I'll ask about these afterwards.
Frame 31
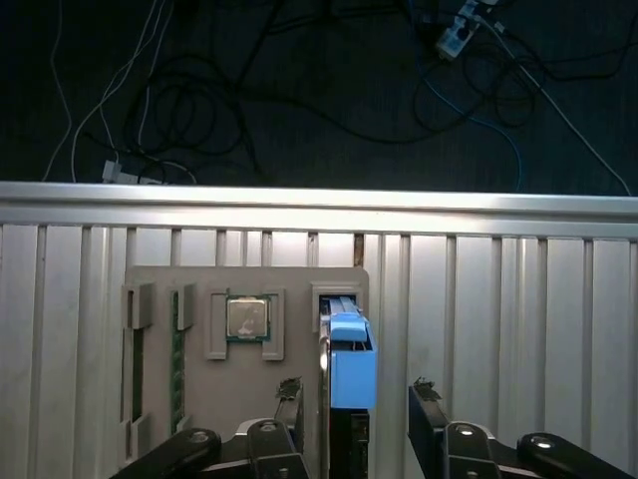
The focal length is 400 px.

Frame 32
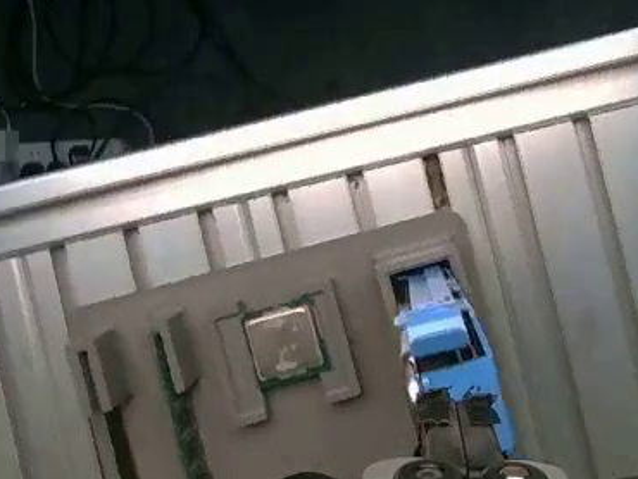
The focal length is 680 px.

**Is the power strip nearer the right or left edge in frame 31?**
Right.

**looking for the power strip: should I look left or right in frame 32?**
Left.

